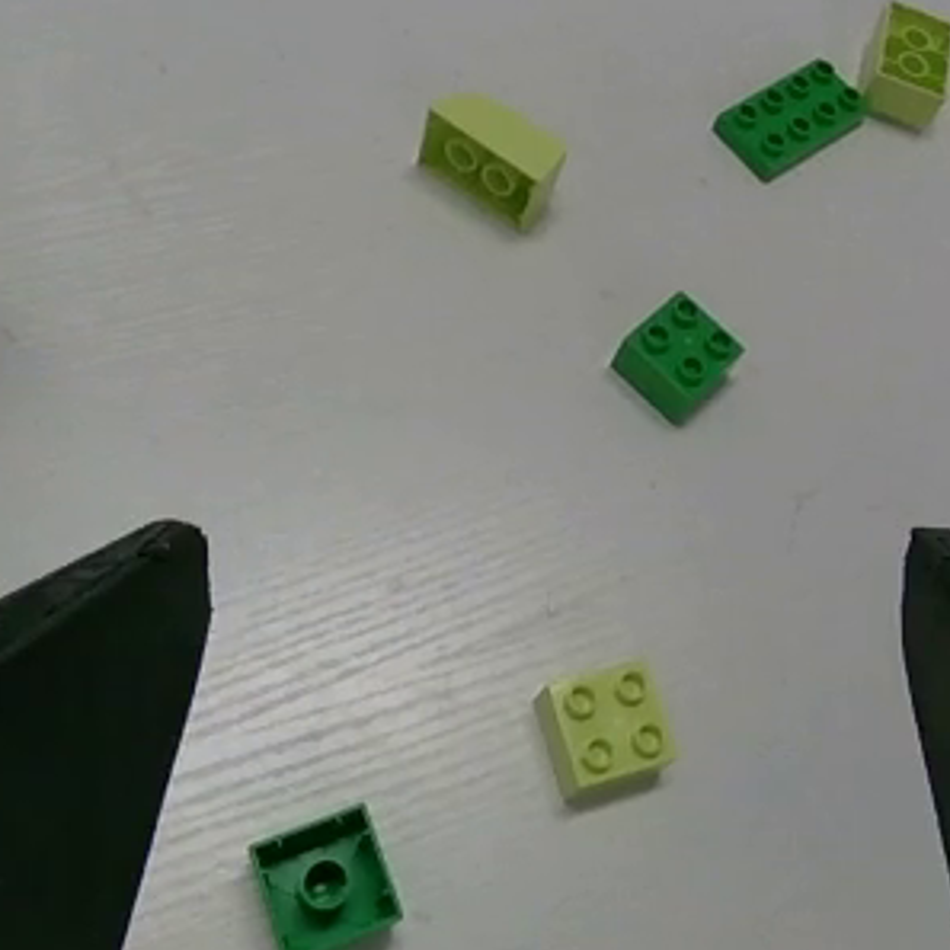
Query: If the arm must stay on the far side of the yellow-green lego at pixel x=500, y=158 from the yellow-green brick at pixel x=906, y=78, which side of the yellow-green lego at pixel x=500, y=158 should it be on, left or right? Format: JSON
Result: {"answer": "left"}
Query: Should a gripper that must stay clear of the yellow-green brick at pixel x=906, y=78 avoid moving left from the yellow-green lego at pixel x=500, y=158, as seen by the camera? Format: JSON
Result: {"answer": "no"}
